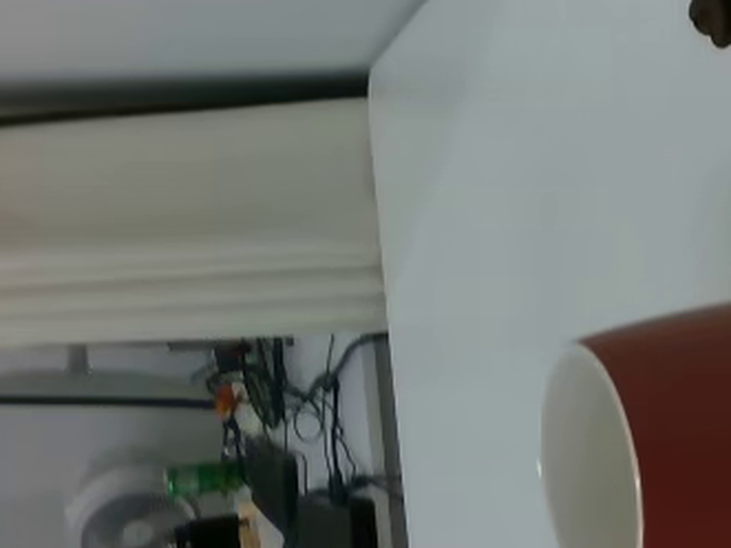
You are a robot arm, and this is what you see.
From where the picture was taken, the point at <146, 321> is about 95.9 cm away.
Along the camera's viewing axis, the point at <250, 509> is 228.5 cm out.
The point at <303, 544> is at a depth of 162.2 cm.
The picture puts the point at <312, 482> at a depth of 171.0 cm.
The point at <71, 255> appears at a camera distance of 91.1 cm.
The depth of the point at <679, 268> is 50.1 cm.
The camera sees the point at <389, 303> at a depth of 95.3 cm.
